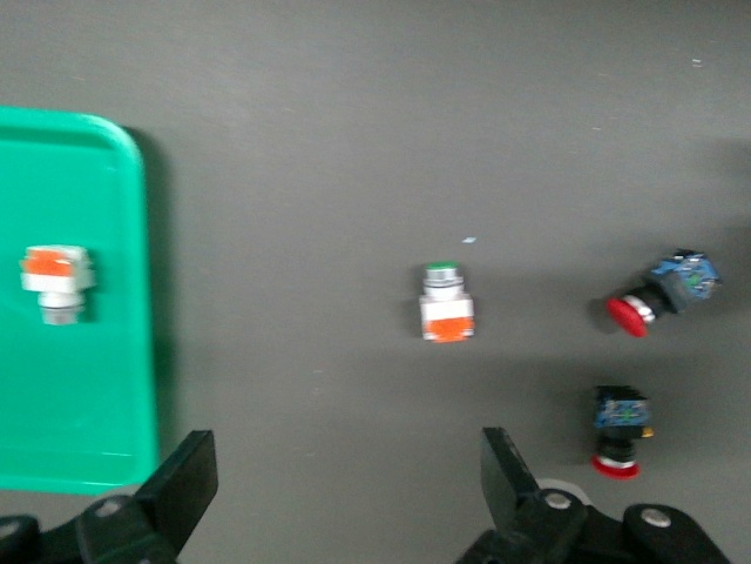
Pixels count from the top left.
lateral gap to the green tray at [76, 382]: 26.8 cm to the left
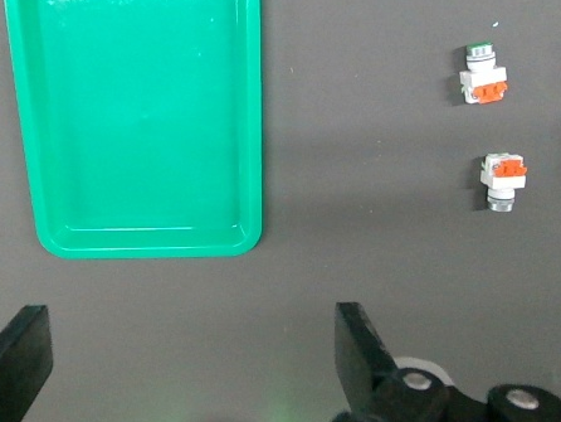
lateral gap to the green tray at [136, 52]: 8.8 cm to the left
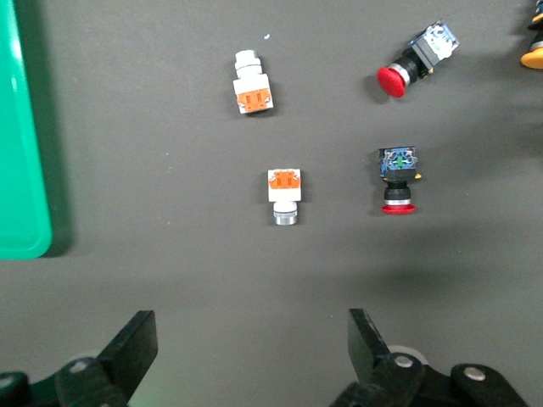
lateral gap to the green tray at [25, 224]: 30.6 cm to the left
